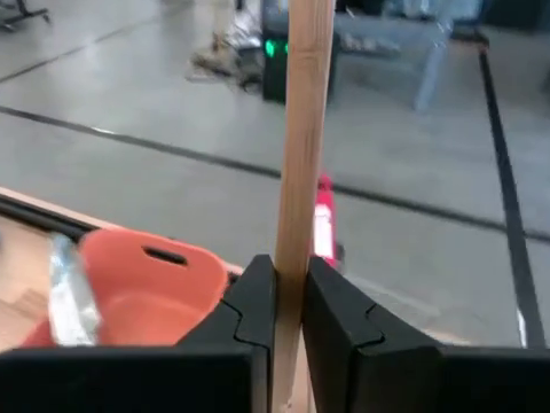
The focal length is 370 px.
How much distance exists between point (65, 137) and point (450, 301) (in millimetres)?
2377

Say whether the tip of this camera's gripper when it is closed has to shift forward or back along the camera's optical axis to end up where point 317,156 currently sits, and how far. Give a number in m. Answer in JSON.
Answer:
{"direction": "back", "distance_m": 0.024}

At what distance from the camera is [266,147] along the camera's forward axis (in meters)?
2.347

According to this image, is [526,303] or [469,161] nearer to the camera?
[526,303]

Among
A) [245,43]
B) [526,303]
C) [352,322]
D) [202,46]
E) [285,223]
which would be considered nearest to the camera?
[352,322]

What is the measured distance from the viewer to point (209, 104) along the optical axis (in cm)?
280.2

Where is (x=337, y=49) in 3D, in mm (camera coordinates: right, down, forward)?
(441, -1117, 2689)

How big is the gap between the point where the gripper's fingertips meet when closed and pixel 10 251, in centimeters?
44.2

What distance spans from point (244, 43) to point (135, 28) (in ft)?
5.644

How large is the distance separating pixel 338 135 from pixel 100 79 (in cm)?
211.7

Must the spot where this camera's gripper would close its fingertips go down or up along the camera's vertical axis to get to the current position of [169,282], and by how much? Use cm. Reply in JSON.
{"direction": "down", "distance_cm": 5.5}

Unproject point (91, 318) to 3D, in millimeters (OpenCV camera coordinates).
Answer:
(-163, 99, 317)

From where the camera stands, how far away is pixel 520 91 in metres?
3.161

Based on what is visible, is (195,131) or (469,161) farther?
(195,131)

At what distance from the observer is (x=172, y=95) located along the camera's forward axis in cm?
291.1

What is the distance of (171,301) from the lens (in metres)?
0.367

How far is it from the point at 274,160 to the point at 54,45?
316.6cm

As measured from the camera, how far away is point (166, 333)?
0.347 meters

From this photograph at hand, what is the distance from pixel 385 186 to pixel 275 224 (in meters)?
0.676

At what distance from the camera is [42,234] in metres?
0.442

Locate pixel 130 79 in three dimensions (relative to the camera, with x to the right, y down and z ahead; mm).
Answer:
(-1252, -1092, 3134)

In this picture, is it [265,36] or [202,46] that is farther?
[202,46]

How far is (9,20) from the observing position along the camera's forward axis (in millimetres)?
4104

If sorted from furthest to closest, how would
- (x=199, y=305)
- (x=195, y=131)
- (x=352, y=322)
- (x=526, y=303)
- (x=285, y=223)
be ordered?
(x=195, y=131), (x=526, y=303), (x=199, y=305), (x=285, y=223), (x=352, y=322)

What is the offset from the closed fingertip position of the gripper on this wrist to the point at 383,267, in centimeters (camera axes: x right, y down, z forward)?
(44.7, 23.8, 148.0)

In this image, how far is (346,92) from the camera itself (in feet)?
10.008
